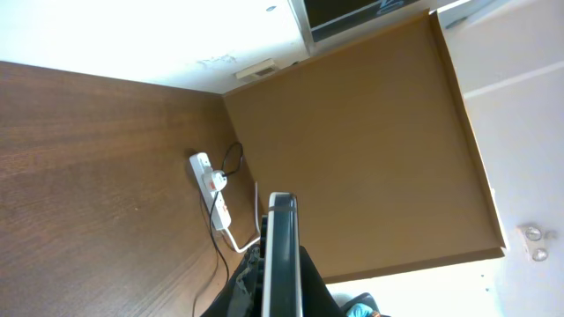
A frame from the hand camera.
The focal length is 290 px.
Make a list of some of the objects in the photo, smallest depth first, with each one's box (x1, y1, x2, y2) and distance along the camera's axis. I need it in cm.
- white power strip: [189, 152, 231, 230], 72.8 cm
- brown cardboard box: [225, 12, 504, 282], 102.7 cm

